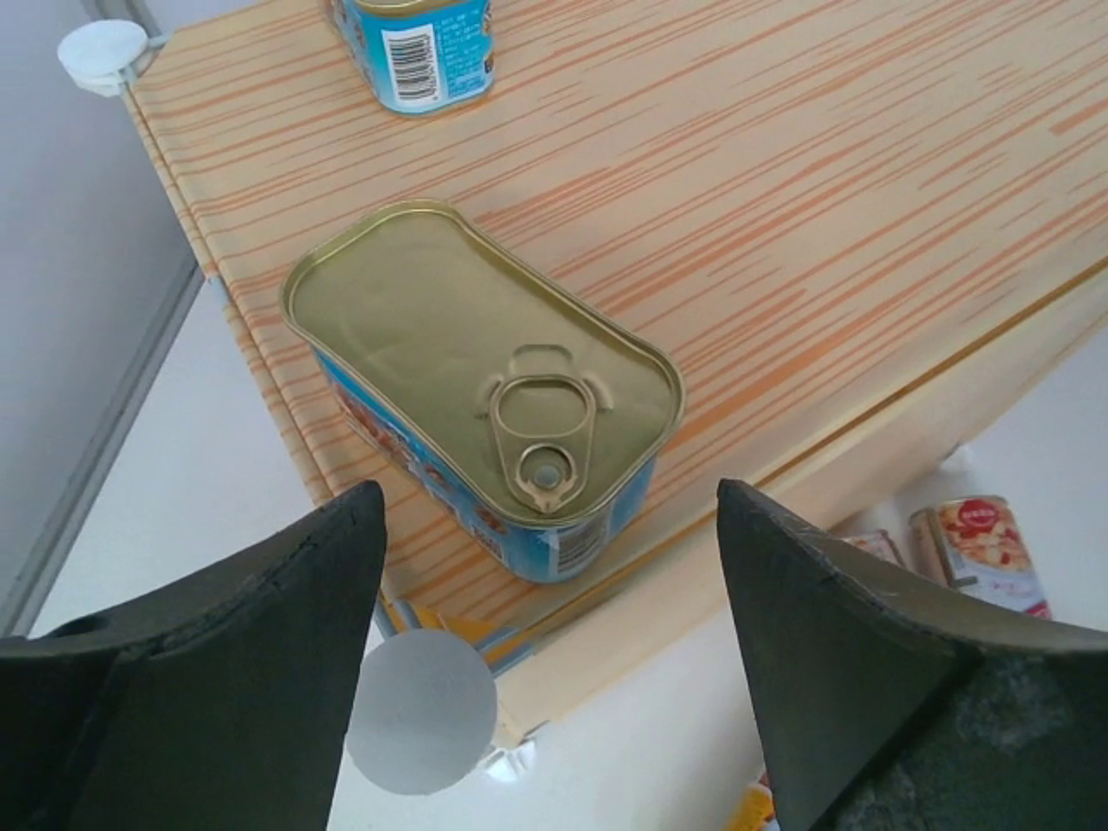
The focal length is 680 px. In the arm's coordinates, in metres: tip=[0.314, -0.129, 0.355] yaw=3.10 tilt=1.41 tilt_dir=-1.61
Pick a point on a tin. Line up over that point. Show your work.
Tin: pixel (528, 411)
Going straight down, the gripper lands at: (549, 500)
Offset right in the picture: about -0.005 m
Offset up in the picture: about 0.017 m
Picture right, in the arm's axes = (cos(yaw), sin(yaw)) = (cos(3.10), sin(3.10)) = (-0.999, 0.042)
Picture up, in the arm's axes = (-sin(yaw), cos(yaw)) = (-0.042, -0.999)
Move = offset right * picture right + offset up * picture up = -0.005 * (-0.999, 0.042) + 0.017 * (-0.042, -0.999) = (0.004, -0.017) m
New position = tip + move = (0.314, -0.129) + (0.004, -0.017) = (0.318, -0.146) m
Distance to move = sqrt(0.004^2 + (-0.017)^2) = 0.017 m
Already lined up (within 0.02 m)? 0.017 < 0.02, so yes
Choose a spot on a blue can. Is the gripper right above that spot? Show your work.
Blue can: pixel (425, 51)
Going straight down, the gripper lands at: (549, 500)
Offset right in the picture: about -0.047 m
Offset up in the picture: about 0.180 m
Picture right, in the arm's axes = (cos(yaw), sin(yaw)) = (cos(3.10), sin(3.10)) = (-0.999, 0.042)
Picture up, in the arm's axes = (-sin(yaw), cos(yaw)) = (-0.042, -0.999)
Move = offset right * picture right + offset up * picture up = -0.047 * (-0.999, 0.042) + 0.180 * (-0.042, -0.999) = (0.039, -0.182) m
New position = tip + move = (0.314, -0.129) + (0.039, -0.182) = (0.353, -0.311) m
Distance to move = sqrt(0.039^2 + (-0.182)^2) = 0.186 m
Lined up (within 0.02 m)? 0.186 >= 0.02, so no
